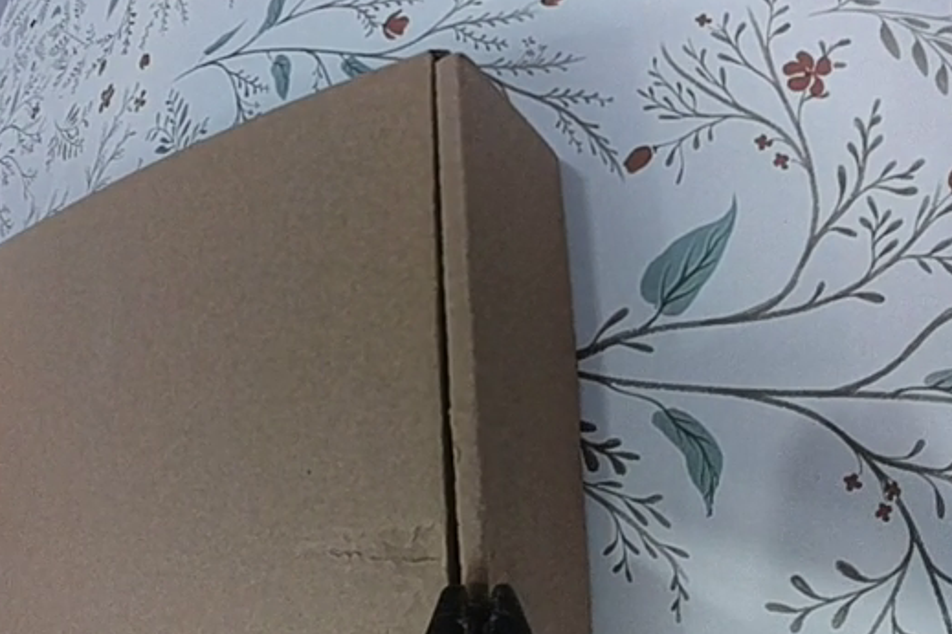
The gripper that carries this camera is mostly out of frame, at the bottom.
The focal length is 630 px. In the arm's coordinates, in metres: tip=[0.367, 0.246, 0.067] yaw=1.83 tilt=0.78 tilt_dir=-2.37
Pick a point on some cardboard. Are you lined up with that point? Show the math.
Cardboard: pixel (270, 402)
Spot straight below the gripper: (477, 610)
Gap right in the picture ~ -0.045 m
Gap up in the picture ~ 0.036 m
Picture right, in the arm's axes = (cos(yaw), sin(yaw)) = (cos(1.83), sin(1.83)) = (-0.256, 0.967)
Picture up, in the arm's axes = (-sin(yaw), cos(yaw)) = (-0.967, -0.256)
Move = gap right * picture right + gap up * picture up = -0.045 * (-0.256, 0.967) + 0.036 * (-0.967, -0.256) = (-0.023, -0.053) m
New position = tip + move = (0.367, 0.246) + (-0.023, -0.053) = (0.344, 0.193) m
Length of the move = sqrt((-0.023)**2 + (-0.053)**2) = 0.058 m
Lined up (within 0.02 m)? 0.058 >= 0.02, so no
